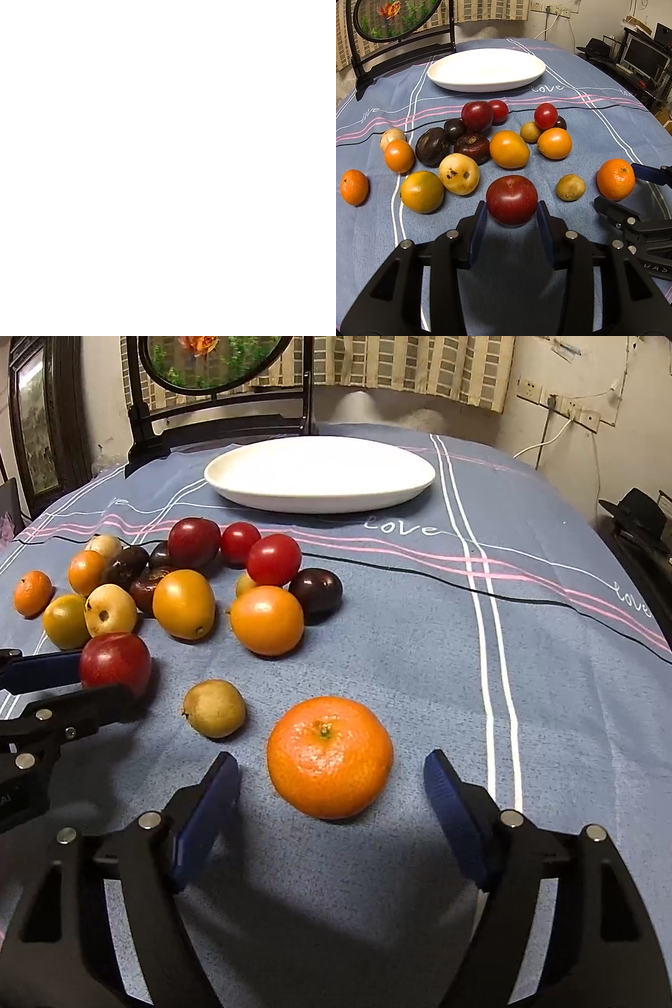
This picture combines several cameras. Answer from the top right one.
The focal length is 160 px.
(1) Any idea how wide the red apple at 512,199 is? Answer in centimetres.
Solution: 3.9 centimetres
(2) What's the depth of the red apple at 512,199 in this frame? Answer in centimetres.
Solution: 11.1 centimetres
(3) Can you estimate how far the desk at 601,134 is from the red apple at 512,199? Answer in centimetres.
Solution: 18.3 centimetres
